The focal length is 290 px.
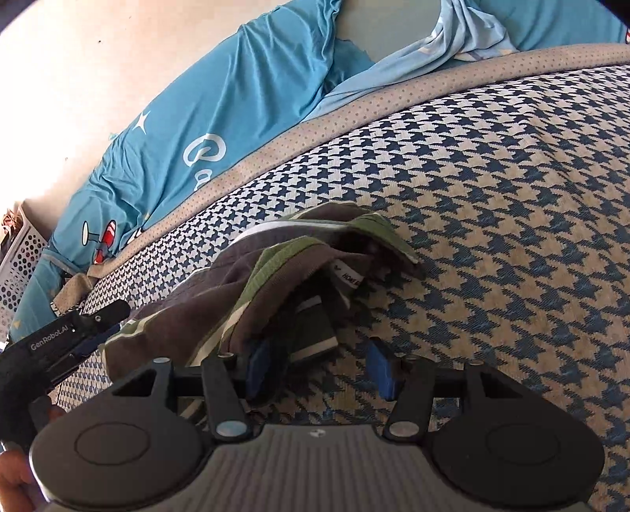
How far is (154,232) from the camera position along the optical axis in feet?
1.427

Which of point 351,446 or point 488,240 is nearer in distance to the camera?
point 351,446

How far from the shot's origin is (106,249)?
20.15 inches

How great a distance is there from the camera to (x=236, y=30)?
29.4 centimetres

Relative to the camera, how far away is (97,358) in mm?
375

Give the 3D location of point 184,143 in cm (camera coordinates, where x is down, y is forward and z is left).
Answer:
(-18.8, 35.9, 19.1)

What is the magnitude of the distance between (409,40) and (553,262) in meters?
0.279

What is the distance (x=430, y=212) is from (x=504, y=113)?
13.6cm

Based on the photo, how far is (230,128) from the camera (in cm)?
33.9

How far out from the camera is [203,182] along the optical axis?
15.19 inches

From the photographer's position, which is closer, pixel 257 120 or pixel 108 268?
pixel 257 120

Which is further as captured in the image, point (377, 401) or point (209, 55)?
point (209, 55)

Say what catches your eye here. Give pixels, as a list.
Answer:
- striped garment (276, 276)

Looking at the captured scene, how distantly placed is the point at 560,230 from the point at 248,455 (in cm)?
19.6

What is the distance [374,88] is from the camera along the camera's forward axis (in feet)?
0.902

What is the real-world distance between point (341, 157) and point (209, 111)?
20.0 centimetres

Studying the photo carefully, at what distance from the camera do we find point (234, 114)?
32.5 cm

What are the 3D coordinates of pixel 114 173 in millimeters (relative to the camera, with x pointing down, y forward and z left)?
(-176, 399, 354)
